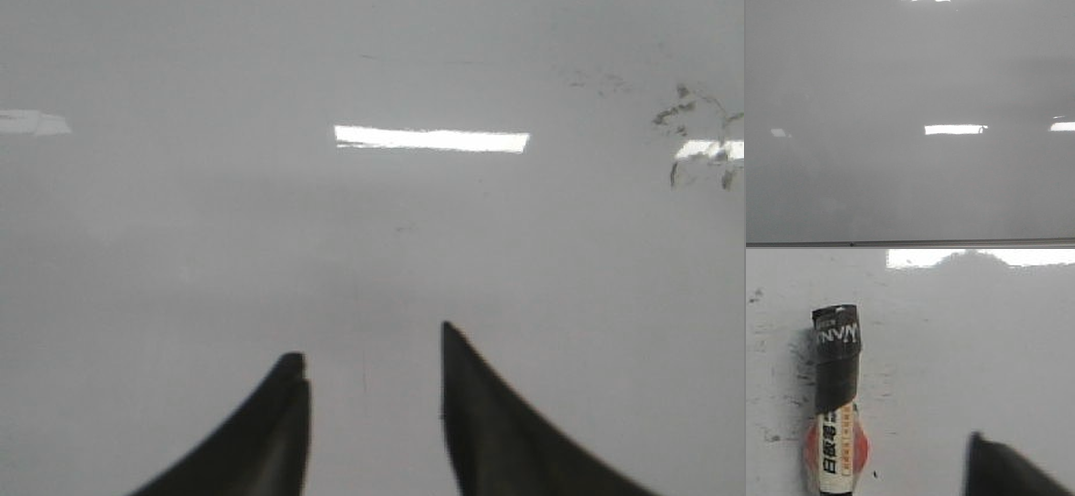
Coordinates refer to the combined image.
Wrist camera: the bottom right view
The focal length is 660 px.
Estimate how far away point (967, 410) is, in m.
0.311
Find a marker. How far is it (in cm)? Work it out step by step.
Pixel: (834, 471)
Edges: (805, 461), (866, 461)
Size in pixels = 866 - 805 = 61 px
Physical size ≈ 2.8 cm
Depth = focal length * physical size / size in pixels = 660 * 2.8 / 61 = 30.3 cm
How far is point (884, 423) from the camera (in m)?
0.312
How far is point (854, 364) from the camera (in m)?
0.284
